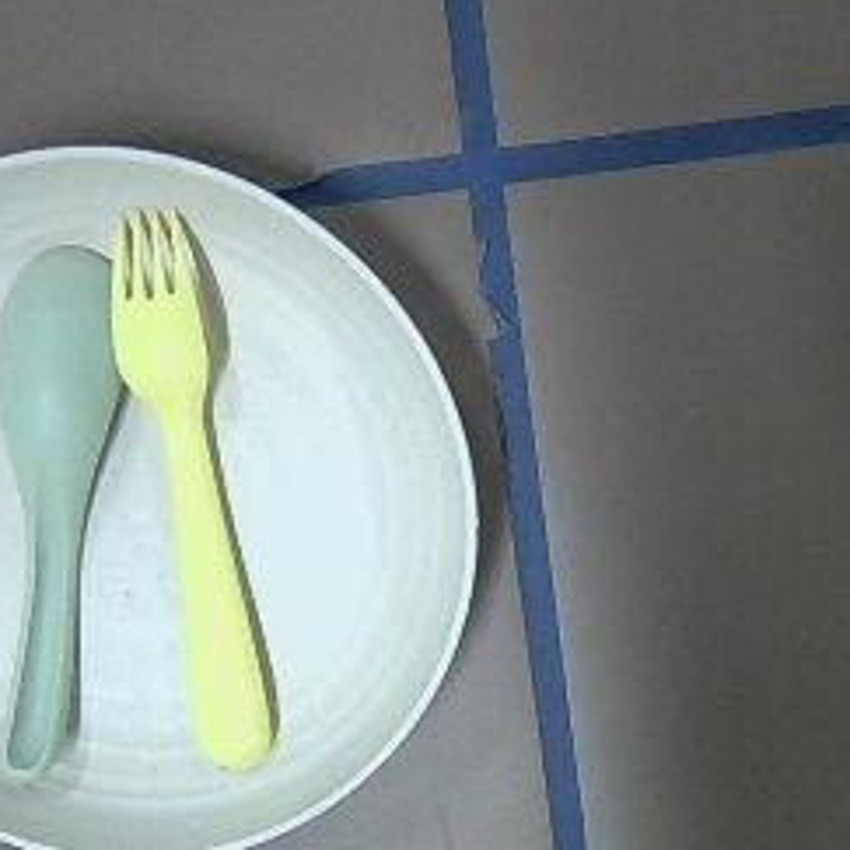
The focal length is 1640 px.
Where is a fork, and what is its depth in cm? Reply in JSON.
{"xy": [159, 267], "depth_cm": 44.6}
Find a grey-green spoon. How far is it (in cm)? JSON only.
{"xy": [57, 379], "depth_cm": 45.3}
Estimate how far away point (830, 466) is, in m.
0.471
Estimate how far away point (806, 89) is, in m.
0.448
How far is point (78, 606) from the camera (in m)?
0.480
